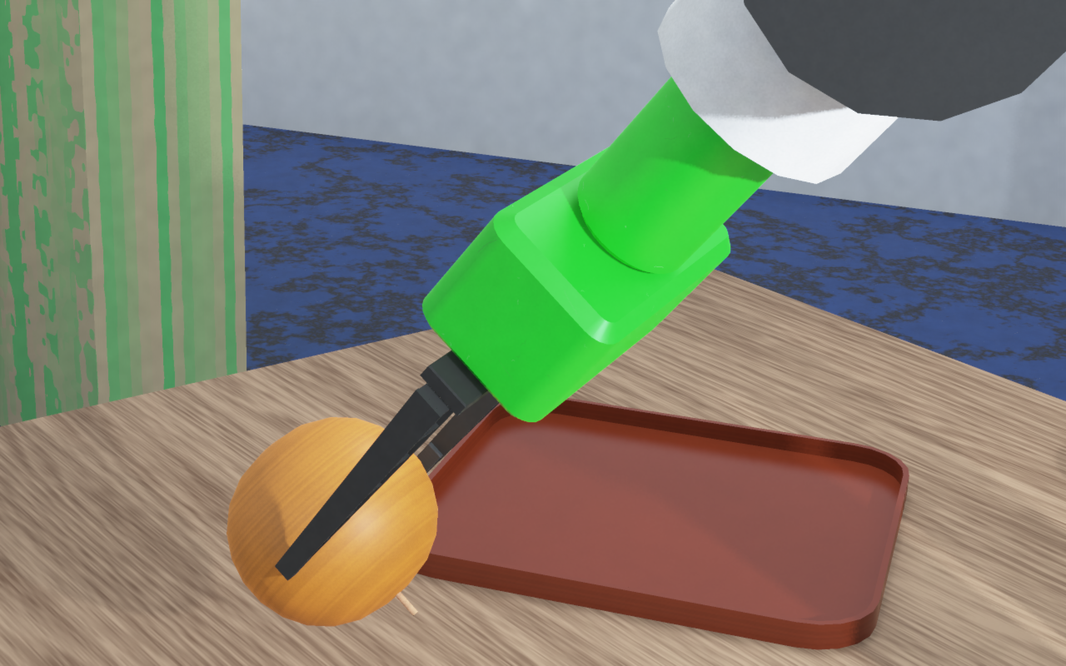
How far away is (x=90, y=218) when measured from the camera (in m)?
2.095

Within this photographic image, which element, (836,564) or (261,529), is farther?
(836,564)

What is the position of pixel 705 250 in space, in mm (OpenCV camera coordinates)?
(56, -27, 545)

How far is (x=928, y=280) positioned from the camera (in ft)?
11.001

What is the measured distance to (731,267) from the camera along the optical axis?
133.05 inches

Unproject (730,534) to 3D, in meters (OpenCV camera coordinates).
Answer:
(0.098, 0.100, 0.832)

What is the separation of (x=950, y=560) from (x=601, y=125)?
328.0 cm

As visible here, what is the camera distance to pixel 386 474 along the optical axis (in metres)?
0.543

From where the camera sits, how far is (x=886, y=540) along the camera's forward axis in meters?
0.833

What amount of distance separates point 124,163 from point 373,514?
1.584 metres

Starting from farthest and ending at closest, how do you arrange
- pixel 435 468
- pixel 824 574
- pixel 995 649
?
pixel 435 468, pixel 824 574, pixel 995 649

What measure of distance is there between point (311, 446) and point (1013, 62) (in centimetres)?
31.2

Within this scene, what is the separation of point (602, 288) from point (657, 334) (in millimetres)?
612

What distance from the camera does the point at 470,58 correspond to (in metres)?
4.097

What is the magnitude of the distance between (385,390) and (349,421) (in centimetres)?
35.9

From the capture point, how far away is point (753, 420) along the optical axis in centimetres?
97.8

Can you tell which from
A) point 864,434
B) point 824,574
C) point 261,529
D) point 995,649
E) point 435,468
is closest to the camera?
point 261,529

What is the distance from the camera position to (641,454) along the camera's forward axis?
3.014ft

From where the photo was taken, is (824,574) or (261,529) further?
(824,574)

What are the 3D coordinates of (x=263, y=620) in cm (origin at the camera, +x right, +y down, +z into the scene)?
(-11.9, 12.7, 74.0)

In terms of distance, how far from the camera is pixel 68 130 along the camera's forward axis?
6.867ft

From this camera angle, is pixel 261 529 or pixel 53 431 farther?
pixel 53 431

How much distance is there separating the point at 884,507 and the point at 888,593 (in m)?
0.088
